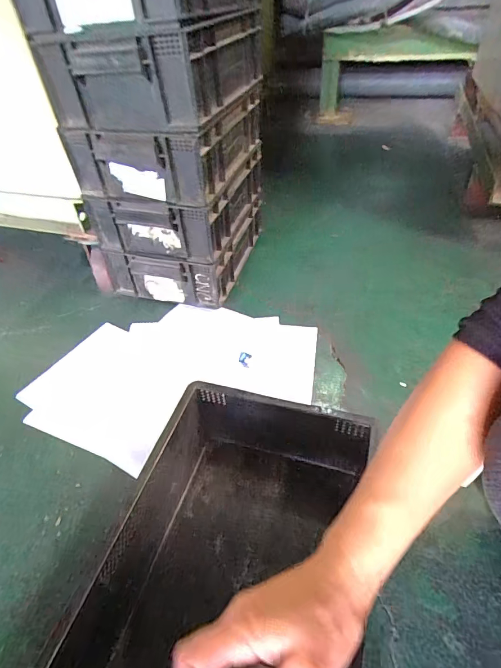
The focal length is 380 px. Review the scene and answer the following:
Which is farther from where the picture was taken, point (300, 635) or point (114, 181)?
point (114, 181)

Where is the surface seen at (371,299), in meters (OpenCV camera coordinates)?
(0.261, -0.075, 0.816)

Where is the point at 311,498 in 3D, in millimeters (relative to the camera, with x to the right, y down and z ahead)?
(81, 219, 503)

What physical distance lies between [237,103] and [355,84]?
1.36 metres

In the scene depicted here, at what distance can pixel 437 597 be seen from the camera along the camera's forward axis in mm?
414

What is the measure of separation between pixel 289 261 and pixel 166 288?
1.170ft

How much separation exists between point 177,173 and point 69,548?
0.54m

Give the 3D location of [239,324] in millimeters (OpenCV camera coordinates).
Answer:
(-22, -20, 756)

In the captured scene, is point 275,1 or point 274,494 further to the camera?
point 275,1

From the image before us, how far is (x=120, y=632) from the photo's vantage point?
0.38 m

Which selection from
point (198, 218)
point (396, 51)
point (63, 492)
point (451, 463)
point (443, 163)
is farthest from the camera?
point (396, 51)

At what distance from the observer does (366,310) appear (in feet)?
2.57

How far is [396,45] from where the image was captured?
4.828ft

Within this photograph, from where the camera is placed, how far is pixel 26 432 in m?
0.60

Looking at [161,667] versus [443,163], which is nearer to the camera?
[161,667]

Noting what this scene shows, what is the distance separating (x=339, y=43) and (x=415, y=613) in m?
1.82

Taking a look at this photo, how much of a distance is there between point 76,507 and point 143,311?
1.310ft

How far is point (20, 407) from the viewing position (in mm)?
640

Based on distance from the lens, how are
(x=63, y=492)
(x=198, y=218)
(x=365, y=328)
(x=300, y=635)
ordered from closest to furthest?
(x=300, y=635) < (x=63, y=492) < (x=198, y=218) < (x=365, y=328)

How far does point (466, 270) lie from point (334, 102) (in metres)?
1.34

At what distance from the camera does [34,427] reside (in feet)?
2.01

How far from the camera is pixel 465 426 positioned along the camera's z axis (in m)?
0.25

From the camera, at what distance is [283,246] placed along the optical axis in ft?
3.20
